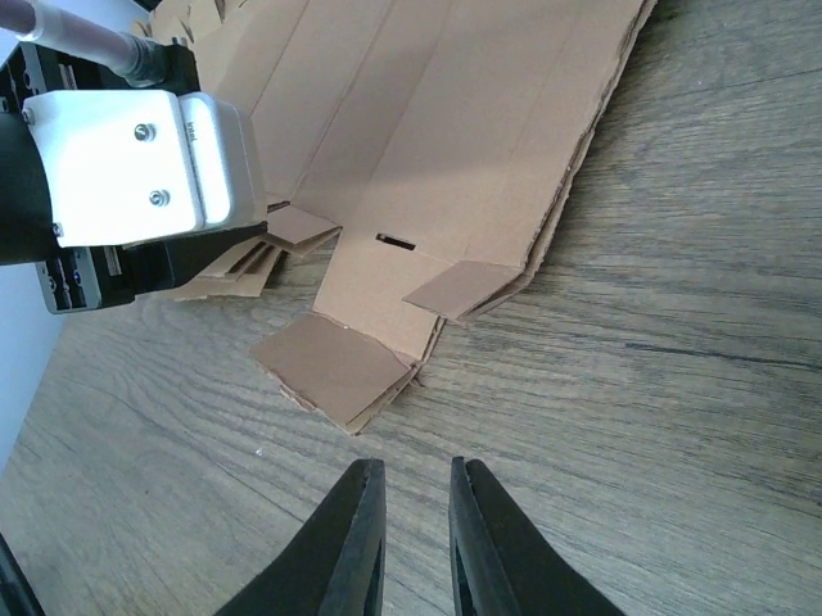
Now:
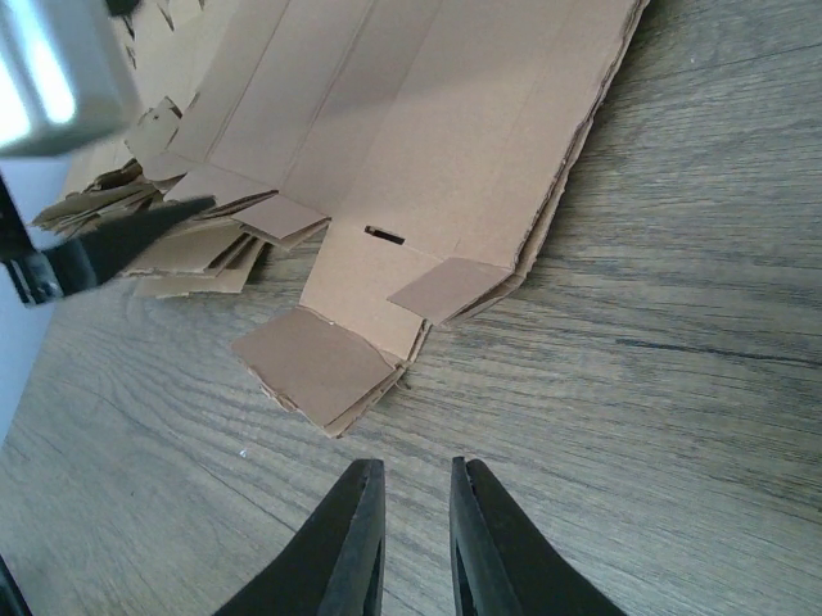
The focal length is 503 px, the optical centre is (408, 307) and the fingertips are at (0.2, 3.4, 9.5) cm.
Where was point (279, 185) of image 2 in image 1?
[291, 196]
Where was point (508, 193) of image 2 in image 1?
[515, 199]
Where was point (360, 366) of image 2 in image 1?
[376, 367]
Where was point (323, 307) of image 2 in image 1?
[336, 312]
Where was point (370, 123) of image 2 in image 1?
[378, 140]
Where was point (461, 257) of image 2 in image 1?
[472, 259]
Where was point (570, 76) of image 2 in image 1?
[572, 91]
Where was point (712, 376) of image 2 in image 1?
[717, 379]
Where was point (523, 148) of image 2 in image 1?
[528, 158]
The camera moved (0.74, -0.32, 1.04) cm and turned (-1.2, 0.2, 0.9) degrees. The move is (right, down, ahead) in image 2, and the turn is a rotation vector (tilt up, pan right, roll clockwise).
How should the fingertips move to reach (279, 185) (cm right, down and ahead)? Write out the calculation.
In image 1: (291, 196)
Lens distortion: small
With the camera's turn undone = (291, 196) rotated by (1.2, -0.2, -0.9) degrees = (287, 187)
Shift in x = 287 − 279 = 8 px, too small to triangulate
Estimated depth ≈ 32.0 cm
Right of the camera = (x − centre x) × depth ÷ focal length = (279 − 408) × 32.0 ÷ 503 = -8.2 cm
Down from the camera = (y − centre y) × depth ÷ focal length = (185 − 307) × 32.0 ÷ 503 = -7.8 cm
Offset = (right, down, depth) − fingertips = (-8.2, -7.8, 32.0) − (0.2, 3.4, 9.5) = (-8.4, -11.2, 22.5) cm
Between the fingers? no
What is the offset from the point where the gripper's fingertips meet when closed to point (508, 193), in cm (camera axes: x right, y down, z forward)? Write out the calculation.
In image 1: (515, 199)
Lens distortion: small
With the camera's turn undone = (515, 199) rotated by (1.2, -0.2, -0.9) degrees = (512, 186)
Shift in y = 186 − 193 = -7 px, too small to triangulate
Estimated depth ≈ 22.2 cm
Right of the camera = (x − centre x) × depth ÷ focal length = (508 − 408) × 22.2 ÷ 503 = 4.4 cm
Down from the camera = (y − centre y) × depth ÷ focal length = (193 − 307) × 22.2 ÷ 503 = -5.0 cm
Offset = (right, down, depth) − fingertips = (4.4, -5.0, 22.2) − (0.2, 3.4, 9.5) = (4.2, -8.4, 12.7) cm
Between the fingers? no
